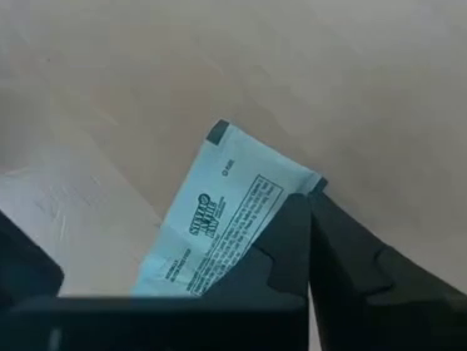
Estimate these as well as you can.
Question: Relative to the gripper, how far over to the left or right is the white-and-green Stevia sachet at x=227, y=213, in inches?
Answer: It's 0.8 inches to the left.

